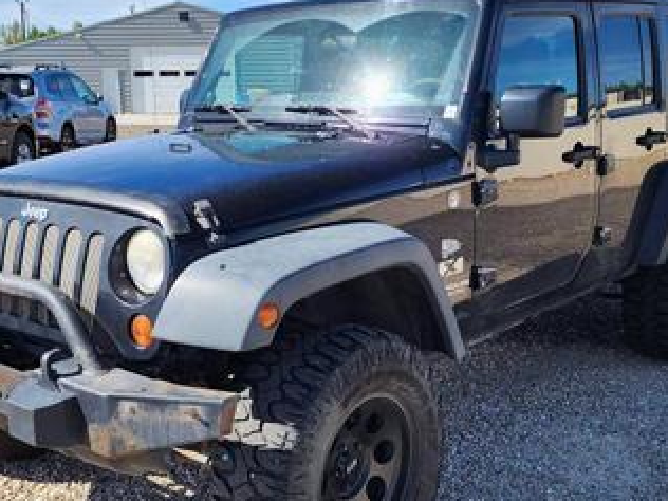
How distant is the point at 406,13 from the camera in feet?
12.1

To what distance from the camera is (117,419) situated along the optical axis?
2.37 m

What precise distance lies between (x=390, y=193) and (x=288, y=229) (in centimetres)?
47

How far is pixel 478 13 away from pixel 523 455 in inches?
70.7

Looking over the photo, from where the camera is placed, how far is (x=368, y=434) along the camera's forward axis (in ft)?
9.44

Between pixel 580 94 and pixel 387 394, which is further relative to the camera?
pixel 580 94

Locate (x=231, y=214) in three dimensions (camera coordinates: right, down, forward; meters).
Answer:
(-0.30, -0.11, 2.71)

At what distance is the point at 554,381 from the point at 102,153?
103 inches

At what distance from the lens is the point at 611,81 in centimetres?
441

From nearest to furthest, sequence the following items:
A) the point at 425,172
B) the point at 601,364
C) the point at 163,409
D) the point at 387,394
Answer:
the point at 163,409
the point at 387,394
the point at 425,172
the point at 601,364

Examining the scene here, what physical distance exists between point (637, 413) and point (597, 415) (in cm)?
20

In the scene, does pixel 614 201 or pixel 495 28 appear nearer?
pixel 495 28

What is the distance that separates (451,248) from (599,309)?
3.19 metres

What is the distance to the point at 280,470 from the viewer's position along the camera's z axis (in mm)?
2439

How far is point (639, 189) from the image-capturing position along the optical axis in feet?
15.5

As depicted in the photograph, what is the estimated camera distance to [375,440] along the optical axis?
2.87m

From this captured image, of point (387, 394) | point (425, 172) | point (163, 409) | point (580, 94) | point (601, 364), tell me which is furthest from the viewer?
point (601, 364)

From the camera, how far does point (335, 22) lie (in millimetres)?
3854

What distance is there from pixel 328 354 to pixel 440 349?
0.71 metres

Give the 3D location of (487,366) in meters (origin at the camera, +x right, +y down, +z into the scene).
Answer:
(0.82, 0.63, 4.98)

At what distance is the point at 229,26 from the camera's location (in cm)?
435

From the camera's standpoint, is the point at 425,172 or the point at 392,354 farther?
the point at 425,172

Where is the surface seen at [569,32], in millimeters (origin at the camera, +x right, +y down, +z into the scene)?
(1035, -956, 4131)
